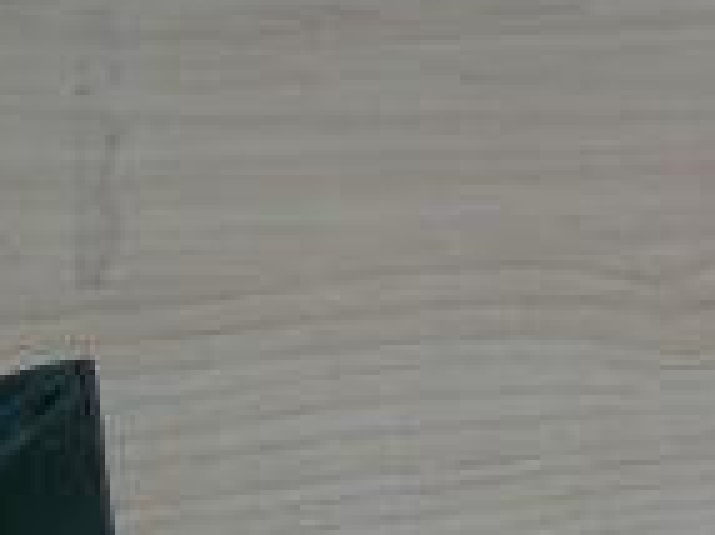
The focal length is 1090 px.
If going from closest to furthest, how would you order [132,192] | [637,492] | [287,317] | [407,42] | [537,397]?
[637,492] → [537,397] → [287,317] → [132,192] → [407,42]

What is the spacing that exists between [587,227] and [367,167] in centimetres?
5.9

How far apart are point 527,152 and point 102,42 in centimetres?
13.9

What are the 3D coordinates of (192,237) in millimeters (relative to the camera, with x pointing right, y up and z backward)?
(-36, 6, -254)

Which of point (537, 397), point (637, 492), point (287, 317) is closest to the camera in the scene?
point (637, 492)

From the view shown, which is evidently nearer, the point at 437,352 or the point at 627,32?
the point at 437,352

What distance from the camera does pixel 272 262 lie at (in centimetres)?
24.4

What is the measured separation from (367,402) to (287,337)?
1.02 inches

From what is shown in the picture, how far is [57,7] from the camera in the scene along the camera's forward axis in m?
0.370

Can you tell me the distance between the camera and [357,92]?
1.045 feet

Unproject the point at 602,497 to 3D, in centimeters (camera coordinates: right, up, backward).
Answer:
(4.2, -4.0, -18.1)

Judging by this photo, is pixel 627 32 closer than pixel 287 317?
No

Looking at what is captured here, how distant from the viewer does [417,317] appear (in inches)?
8.93

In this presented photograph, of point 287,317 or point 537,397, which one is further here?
point 287,317

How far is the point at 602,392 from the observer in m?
0.205

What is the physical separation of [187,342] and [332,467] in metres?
0.046

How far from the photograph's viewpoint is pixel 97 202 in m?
0.267

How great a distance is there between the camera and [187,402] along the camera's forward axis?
0.206 metres

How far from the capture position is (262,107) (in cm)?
31.0

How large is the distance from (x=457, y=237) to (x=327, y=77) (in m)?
0.093

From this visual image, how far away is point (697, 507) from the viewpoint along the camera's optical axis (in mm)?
178

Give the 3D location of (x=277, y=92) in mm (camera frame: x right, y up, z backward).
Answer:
(-21, 48, -318)

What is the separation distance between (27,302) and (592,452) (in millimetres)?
119
